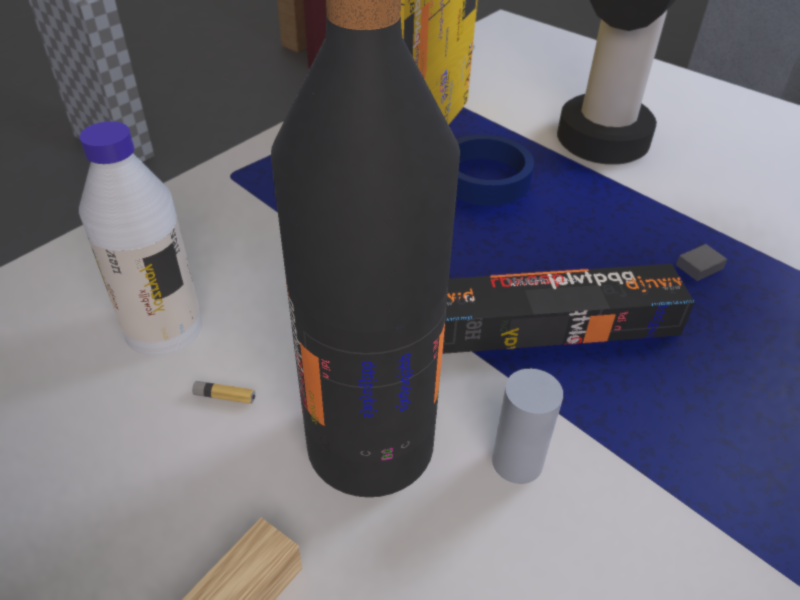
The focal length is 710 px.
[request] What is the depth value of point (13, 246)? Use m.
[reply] 1.829
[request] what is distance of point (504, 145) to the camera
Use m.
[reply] 0.735
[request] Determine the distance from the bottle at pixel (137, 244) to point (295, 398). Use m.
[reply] 0.154
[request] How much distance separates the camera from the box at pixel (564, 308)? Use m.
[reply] 0.535
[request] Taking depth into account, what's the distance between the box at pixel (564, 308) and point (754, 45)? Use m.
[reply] 1.823
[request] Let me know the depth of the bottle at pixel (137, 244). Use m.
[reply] 0.471
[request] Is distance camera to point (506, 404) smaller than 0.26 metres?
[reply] no
